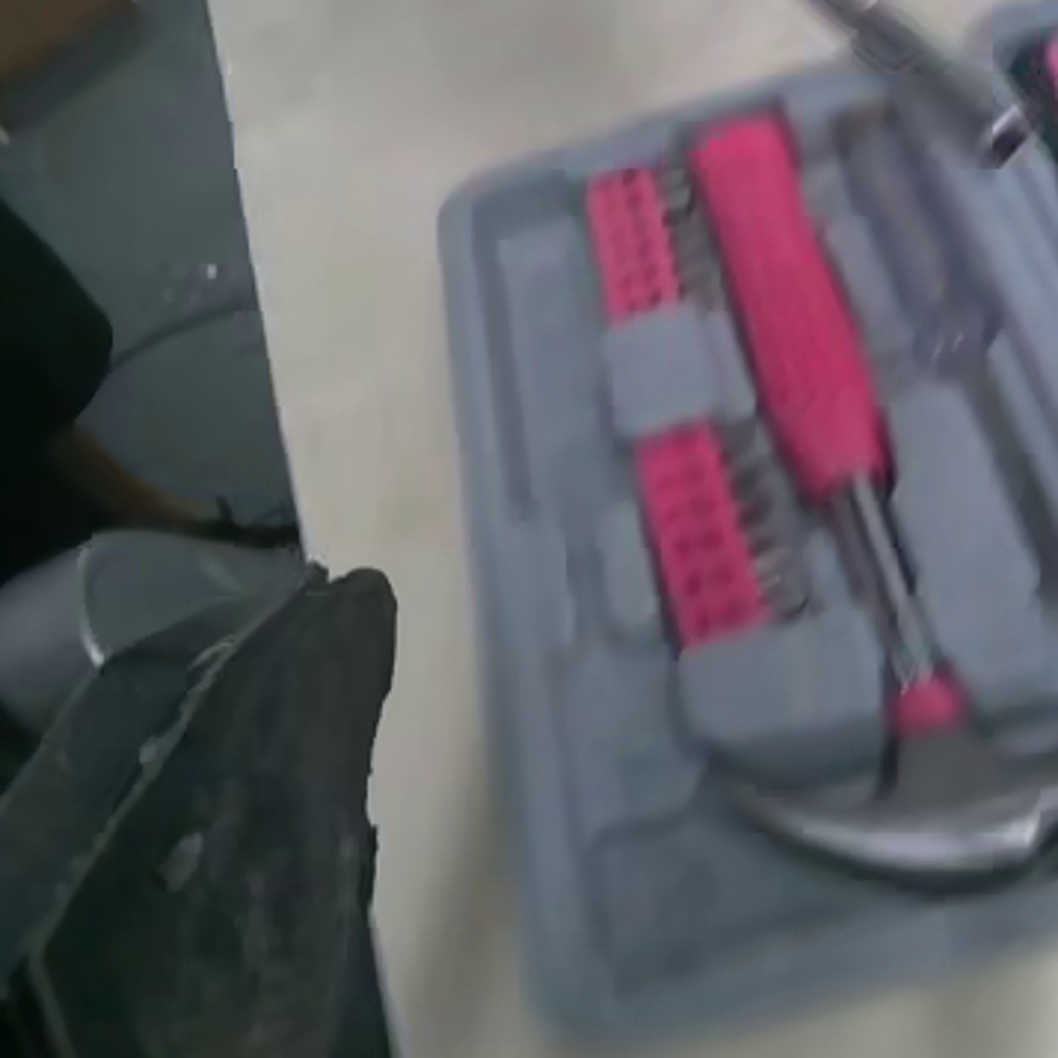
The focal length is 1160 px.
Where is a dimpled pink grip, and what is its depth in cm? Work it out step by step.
Position in the image: (798, 324)
Opposite edges: (742, 320), (839, 292)
Apparent span = √((839 − 742)² + (320 − 292)²) = 101 px
Actual span ≈ 2.1 cm
Distance = focal length × actual span ÷ apparent span = 1160 × 2.1 ÷ 101 = 24.1 cm
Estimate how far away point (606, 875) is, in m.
0.198
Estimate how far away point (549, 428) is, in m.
0.253
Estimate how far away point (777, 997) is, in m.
0.185
